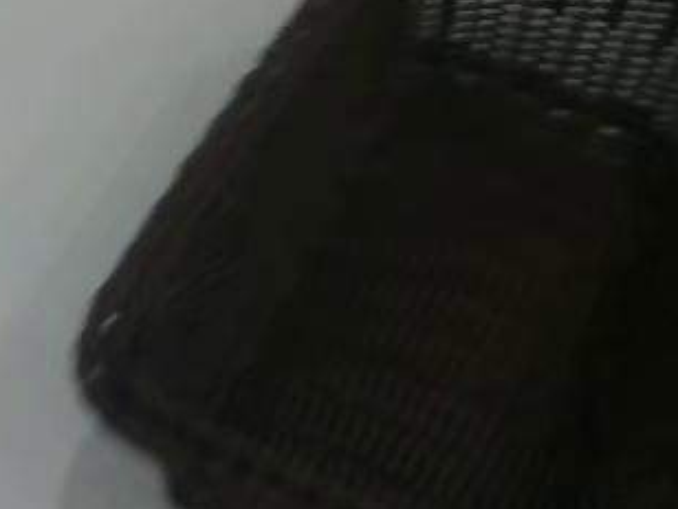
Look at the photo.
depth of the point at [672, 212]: 0.58 meters
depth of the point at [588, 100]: 0.61 meters
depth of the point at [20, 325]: 0.53 meters
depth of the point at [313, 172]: 0.55 meters
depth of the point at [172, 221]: 0.44 meters
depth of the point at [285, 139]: 0.50 meters
